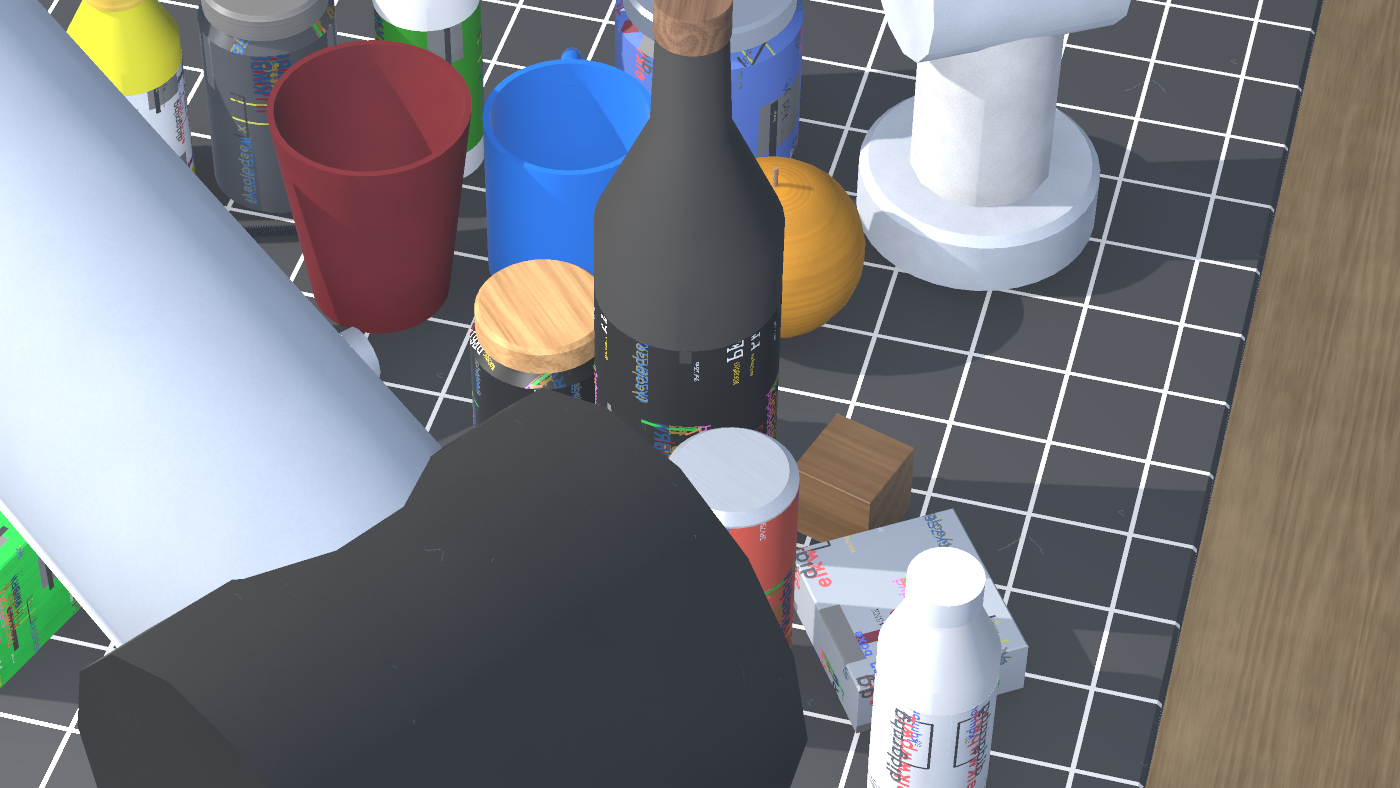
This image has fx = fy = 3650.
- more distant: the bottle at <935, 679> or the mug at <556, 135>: mug
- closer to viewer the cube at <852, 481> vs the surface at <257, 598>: surface at <257, 598>
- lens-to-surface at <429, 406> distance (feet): 5
